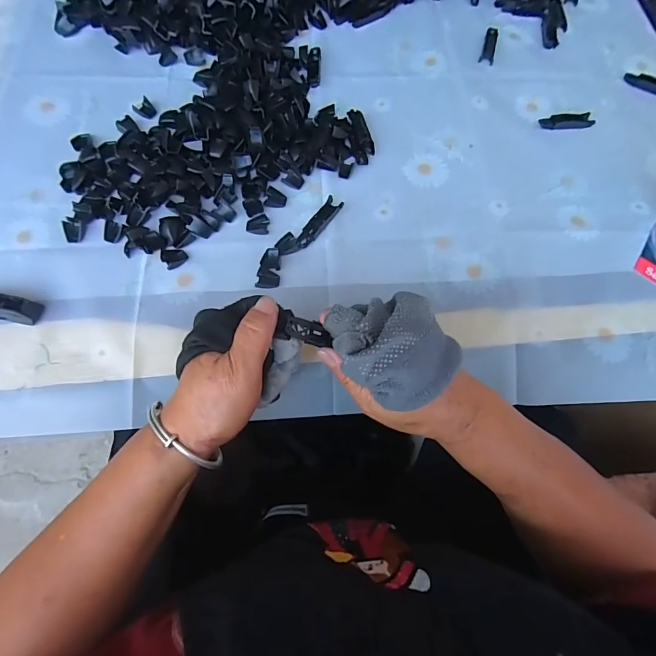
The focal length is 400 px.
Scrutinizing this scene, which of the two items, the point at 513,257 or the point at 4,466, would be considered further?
the point at 4,466

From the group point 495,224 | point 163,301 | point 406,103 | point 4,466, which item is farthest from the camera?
point 4,466

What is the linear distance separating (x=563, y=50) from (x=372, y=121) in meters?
0.300

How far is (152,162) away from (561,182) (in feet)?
1.497

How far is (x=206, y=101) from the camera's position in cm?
44.8

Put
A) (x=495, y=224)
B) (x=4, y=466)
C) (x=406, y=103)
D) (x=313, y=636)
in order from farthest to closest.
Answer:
(x=4, y=466) > (x=406, y=103) > (x=495, y=224) > (x=313, y=636)

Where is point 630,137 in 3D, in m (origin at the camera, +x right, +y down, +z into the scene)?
(0.367, -0.231, 0.482)

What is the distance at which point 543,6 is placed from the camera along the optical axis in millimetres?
555

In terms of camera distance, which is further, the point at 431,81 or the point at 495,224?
the point at 431,81

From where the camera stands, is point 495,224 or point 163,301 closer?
point 163,301

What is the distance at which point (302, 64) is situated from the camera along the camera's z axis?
489mm

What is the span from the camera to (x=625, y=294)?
15.79 inches

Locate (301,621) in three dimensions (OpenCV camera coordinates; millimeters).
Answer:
(-14, 156, 211)

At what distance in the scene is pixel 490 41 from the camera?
0.521 metres

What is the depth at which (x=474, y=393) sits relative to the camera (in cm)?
28.4

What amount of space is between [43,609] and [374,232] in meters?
0.386

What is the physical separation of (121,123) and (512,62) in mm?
489

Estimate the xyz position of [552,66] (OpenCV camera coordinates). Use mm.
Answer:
(291, -339, 516)

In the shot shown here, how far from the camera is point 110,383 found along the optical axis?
0.357 metres

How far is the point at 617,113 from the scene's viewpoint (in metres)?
0.491

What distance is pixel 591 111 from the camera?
1.585 ft

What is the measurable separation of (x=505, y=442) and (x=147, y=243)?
36.7 cm

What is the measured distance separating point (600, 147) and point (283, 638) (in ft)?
1.909
